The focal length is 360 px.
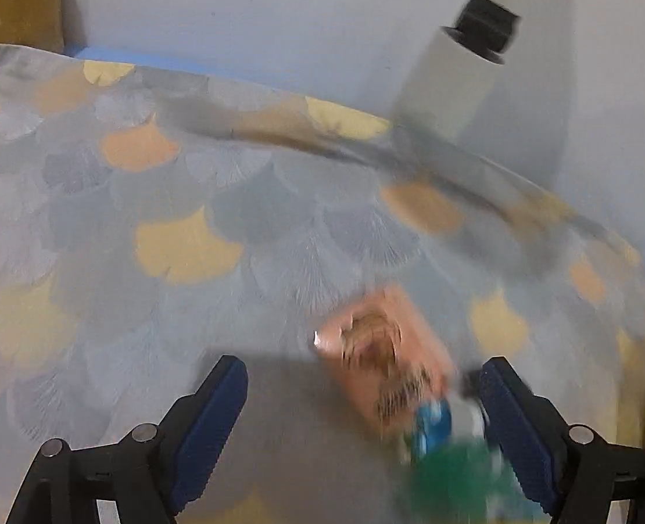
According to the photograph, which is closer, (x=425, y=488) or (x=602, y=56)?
(x=425, y=488)

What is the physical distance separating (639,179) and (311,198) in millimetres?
345

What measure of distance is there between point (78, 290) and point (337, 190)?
0.150 meters

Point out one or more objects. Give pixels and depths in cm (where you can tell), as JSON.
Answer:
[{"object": "pencil holder", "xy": [16, 6]}, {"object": "scallop-patterned cloth", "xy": [178, 249], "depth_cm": 17.3}, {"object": "green toy", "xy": [451, 481], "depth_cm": 13.0}, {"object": "pink box", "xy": [384, 363], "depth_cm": 14.4}]

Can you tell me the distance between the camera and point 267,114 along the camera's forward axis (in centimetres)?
20.3

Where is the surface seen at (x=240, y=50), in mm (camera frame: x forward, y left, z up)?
(257, 72, 176)

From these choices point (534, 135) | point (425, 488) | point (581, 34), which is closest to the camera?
point (425, 488)

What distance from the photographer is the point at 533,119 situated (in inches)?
9.96

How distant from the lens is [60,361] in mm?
126

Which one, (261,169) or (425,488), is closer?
(425,488)

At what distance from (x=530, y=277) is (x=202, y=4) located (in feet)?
1.115

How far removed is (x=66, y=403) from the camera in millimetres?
117

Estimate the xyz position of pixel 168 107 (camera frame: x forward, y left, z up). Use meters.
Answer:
(0.211, 0.107, 0.104)

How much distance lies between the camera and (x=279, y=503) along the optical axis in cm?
12.2

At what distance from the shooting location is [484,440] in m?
0.132

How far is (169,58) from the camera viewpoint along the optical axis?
0.880 ft

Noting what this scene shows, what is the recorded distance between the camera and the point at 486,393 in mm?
97

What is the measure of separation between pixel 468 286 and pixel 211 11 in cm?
28.6
